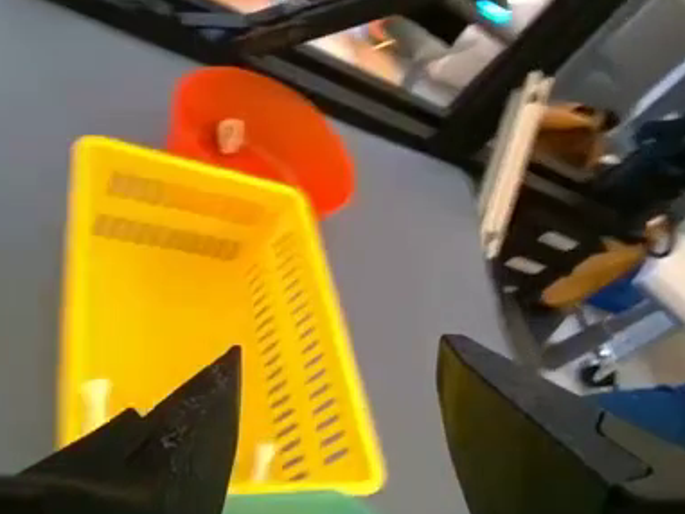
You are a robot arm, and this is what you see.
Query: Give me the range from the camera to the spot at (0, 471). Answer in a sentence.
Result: The spot at (0, 471) lies at roughly 19.1 cm from the camera.
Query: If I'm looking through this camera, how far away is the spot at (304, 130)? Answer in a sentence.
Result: Measured from the camera, the spot at (304, 130) is 38.2 cm away.
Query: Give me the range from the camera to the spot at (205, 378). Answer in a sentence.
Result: The spot at (205, 378) lies at roughly 8.4 cm from the camera.
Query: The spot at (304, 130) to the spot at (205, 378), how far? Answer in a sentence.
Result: The distance of the spot at (304, 130) from the spot at (205, 378) is about 31.5 cm.
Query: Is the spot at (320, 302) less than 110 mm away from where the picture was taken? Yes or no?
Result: No.
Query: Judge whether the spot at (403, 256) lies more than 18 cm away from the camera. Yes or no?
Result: Yes.
